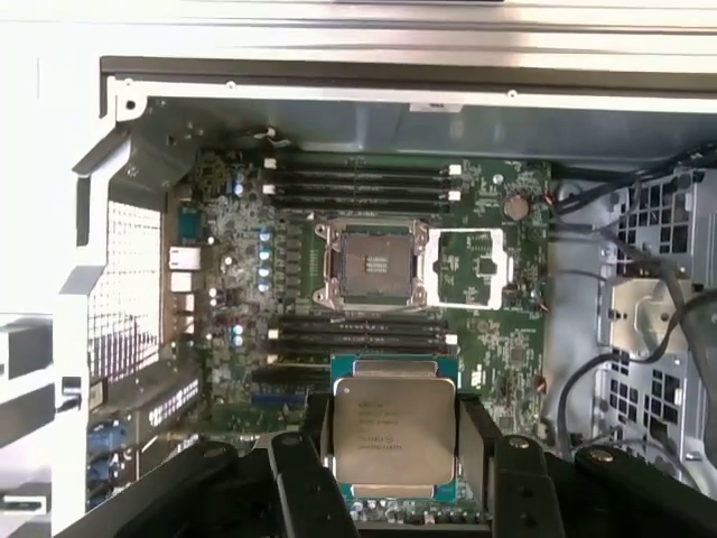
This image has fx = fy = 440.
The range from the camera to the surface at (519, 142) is 0.330 metres.
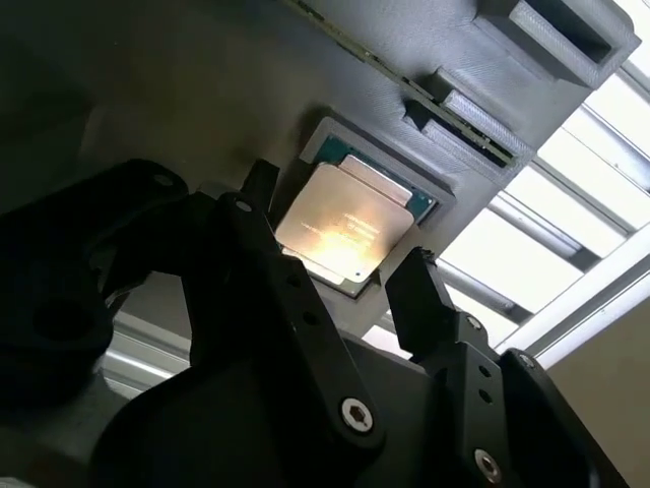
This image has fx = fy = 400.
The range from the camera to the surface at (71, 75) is 0.136 metres.
